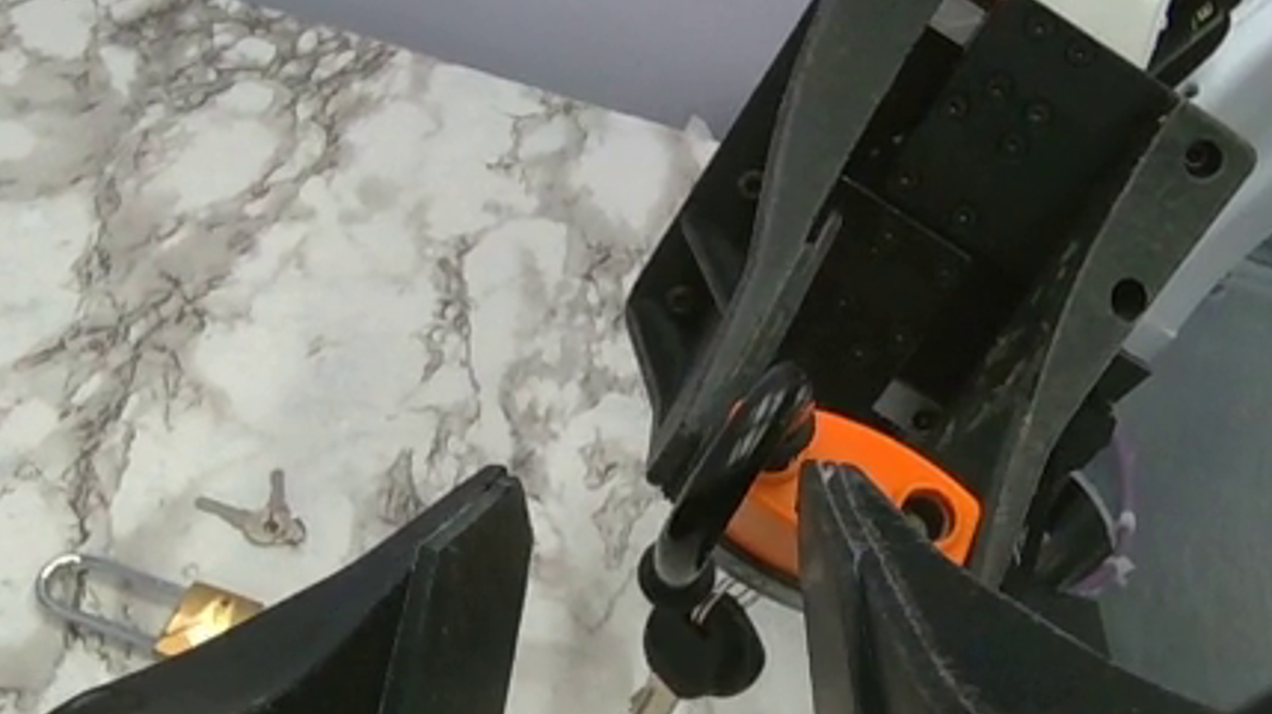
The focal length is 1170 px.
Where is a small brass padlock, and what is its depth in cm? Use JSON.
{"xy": [194, 596], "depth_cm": 40.7}
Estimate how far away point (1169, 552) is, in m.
0.612
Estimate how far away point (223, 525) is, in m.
0.441
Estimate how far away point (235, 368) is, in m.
0.492
